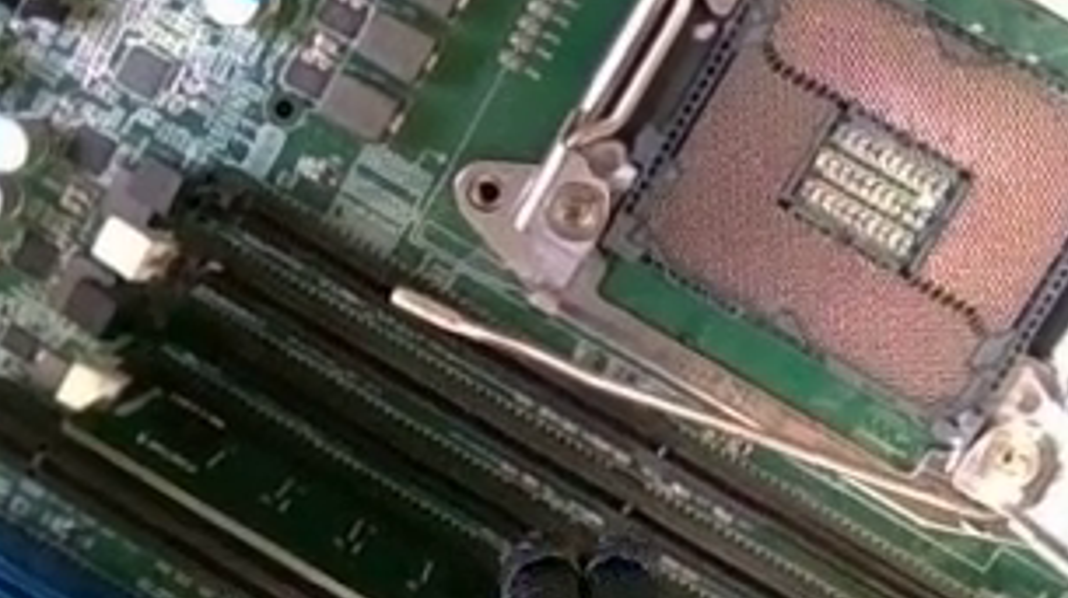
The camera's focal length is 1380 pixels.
Query: If the image were rotated 90 degrees clockwise, would the empty processor socket be above or below the ram?
Result: Below.
Query: If this photo were flipped left to right, which half would the ram appear in, right or left?
Result: Right.
Query: Sliding the empty processor socket straight sideways out of the frame, which way is the longer trip, right or left?
Result: Left.
Query: Zoomed in at the bottom of this image and scrolling up, which of the ram or the empty processor socket comes into view first?
Result: The ram.
Query: Starting a slow upward pan at the bottom of the picture, which would a viewer see before the other: the empty processor socket or the ram?
Result: The ram.
